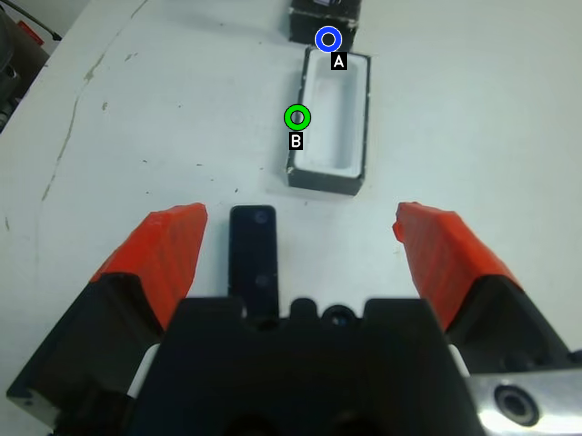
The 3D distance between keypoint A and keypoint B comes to 10 cm.
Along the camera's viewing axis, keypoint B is 18 cm out.
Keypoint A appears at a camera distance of 22 cm.
